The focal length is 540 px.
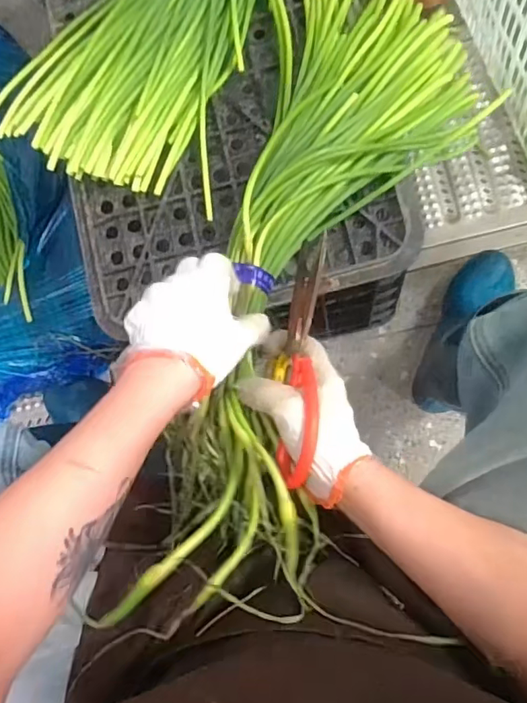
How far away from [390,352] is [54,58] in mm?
536

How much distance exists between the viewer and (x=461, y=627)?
32.2 cm

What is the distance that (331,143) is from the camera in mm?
491

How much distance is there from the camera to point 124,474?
329 millimetres

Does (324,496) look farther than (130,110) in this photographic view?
No

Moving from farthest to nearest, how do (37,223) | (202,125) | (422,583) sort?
(37,223)
(202,125)
(422,583)

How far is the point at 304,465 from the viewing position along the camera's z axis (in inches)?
15.07

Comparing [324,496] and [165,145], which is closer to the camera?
[324,496]

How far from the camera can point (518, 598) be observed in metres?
0.30

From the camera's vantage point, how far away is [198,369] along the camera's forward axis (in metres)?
0.36

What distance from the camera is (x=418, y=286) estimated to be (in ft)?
2.55

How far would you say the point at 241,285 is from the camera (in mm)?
477

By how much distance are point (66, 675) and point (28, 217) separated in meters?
0.62

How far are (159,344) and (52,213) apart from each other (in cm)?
50.5

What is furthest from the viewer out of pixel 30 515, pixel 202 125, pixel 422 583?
pixel 202 125

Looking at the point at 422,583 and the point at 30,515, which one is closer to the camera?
the point at 30,515

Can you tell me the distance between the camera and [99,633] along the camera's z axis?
395 millimetres

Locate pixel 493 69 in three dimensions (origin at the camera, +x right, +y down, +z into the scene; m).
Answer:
(0.324, -0.397, 0.751)

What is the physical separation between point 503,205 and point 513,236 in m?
0.05

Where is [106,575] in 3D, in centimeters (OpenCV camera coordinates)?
(-12.1, 17.4, 42.2)

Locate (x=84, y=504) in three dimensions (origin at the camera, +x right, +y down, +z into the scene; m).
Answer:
(-0.100, 0.086, 0.307)

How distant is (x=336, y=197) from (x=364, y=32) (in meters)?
0.17

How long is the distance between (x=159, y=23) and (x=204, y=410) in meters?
0.39
